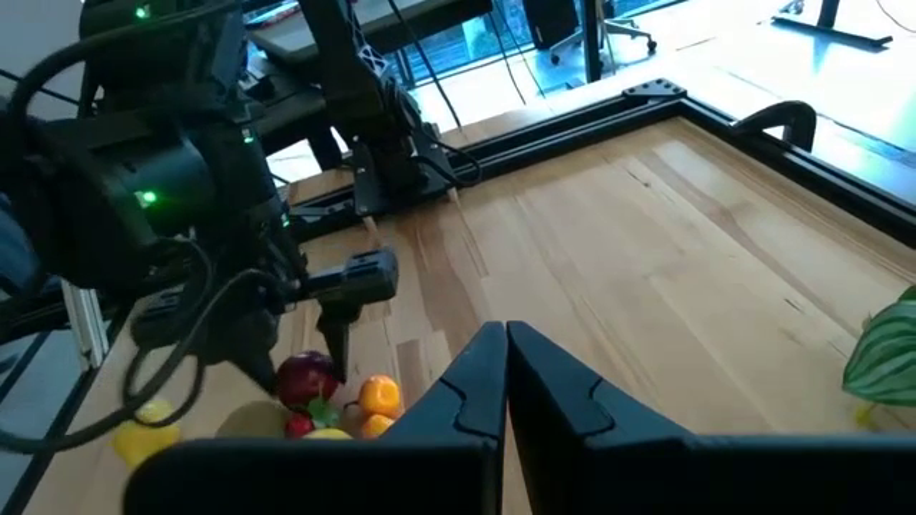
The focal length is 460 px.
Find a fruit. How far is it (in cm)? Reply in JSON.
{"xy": [379, 392], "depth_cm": 34.0}
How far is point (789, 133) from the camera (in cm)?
48.4
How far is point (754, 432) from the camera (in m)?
0.28
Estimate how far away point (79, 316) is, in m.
0.49
